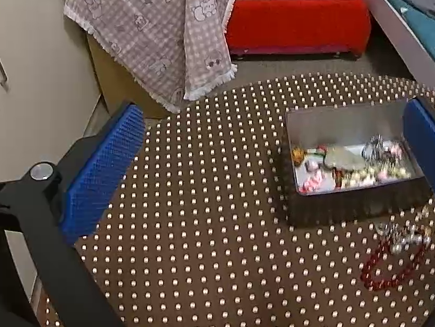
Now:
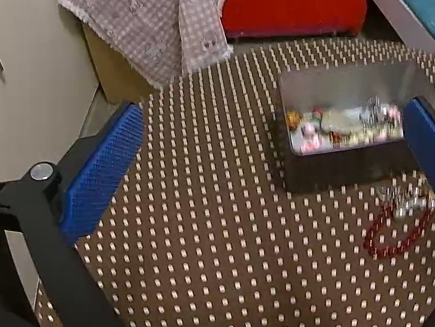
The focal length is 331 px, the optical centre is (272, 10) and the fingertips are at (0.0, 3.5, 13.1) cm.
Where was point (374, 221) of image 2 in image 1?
[372, 256]
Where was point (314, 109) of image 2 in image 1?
[319, 145]
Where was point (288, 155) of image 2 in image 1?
[292, 190]
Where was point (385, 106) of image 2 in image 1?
[387, 143]
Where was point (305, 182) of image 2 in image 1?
[308, 217]
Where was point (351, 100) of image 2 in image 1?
[355, 137]
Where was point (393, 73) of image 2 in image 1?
[397, 113]
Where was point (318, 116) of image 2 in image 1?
[322, 152]
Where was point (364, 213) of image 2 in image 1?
[363, 248]
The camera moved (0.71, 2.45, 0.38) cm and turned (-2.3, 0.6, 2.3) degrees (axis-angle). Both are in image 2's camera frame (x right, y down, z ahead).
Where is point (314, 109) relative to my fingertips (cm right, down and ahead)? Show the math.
In image 1: (319, 145)
Lens distortion: too large to triangulate
Estimated depth: about 32.7 cm
Right of the camera: about 4.3 cm
Down from the camera: about 10.2 cm
From the fingertips = (right, down, depth) - fingertips = (4.3, 10.2, 32.7) - (0.0, 3.5, 13.1) = (4.3, 6.7, 19.6) cm
Between the fingers? no
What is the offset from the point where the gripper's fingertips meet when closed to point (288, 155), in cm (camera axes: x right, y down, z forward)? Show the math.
In image 1: (292, 190)
Lens distortion: too large to triangulate
Estimated depth: about 22.9 cm
Right of the camera: about 1.2 cm
Down from the camera: about 10.8 cm
From the fingertips = (right, down, depth) - fingertips = (1.2, 10.8, 22.9) - (0.0, 3.5, 13.1) = (1.2, 7.3, 9.8) cm
Between the fingers? no
